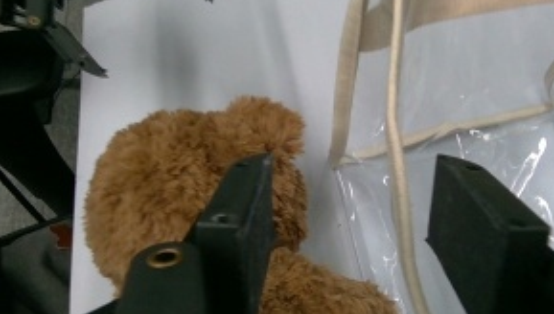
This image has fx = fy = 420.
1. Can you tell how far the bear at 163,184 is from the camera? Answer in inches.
It's about 8.7 inches away.
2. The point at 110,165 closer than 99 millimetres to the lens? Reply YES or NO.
NO
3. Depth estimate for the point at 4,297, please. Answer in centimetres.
Roughly 38.8 centimetres.
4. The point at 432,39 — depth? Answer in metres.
0.395 metres, roughly.
